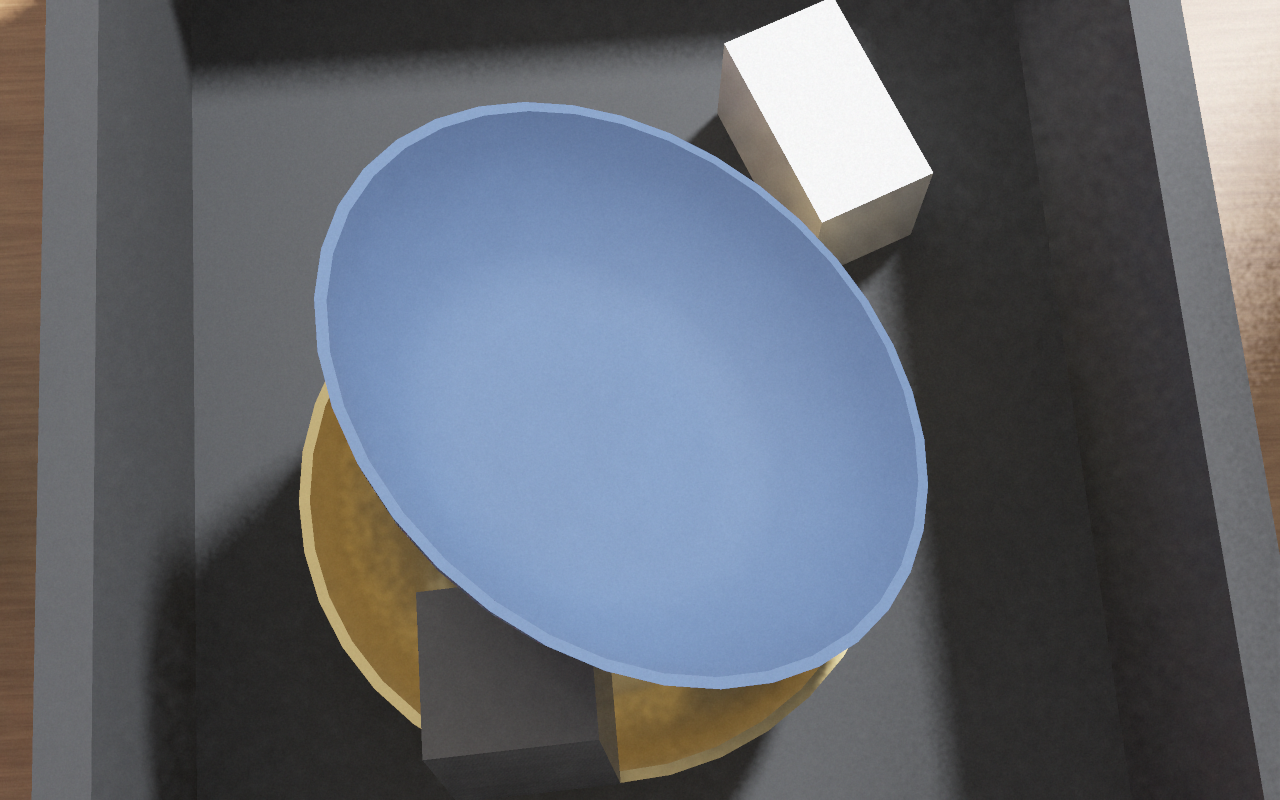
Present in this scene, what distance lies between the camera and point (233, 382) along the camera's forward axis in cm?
60.4

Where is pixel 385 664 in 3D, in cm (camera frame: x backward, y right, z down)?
(-53.5, -7.0, 7.3)

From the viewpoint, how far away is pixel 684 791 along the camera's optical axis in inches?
22.34

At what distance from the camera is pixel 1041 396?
0.605 meters

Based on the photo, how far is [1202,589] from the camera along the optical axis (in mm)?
488

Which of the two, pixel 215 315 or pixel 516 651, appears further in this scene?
pixel 215 315

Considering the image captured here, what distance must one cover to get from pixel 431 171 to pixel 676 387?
0.293 ft

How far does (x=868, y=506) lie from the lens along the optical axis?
50.7cm

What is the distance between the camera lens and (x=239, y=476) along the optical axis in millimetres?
595

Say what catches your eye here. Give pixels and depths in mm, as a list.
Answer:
- cube [507,706]: 472 mm

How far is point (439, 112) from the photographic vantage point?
632 millimetres

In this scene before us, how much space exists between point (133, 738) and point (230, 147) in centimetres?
21.5

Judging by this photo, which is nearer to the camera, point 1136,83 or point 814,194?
point 1136,83

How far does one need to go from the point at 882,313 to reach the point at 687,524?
0.461ft

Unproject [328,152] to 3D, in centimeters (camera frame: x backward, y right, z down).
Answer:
(-62.8, -10.1, -8.0)

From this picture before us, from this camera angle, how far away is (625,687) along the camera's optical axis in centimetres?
56.7

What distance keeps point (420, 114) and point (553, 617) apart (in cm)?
23.3

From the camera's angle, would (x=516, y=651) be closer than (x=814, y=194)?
Yes
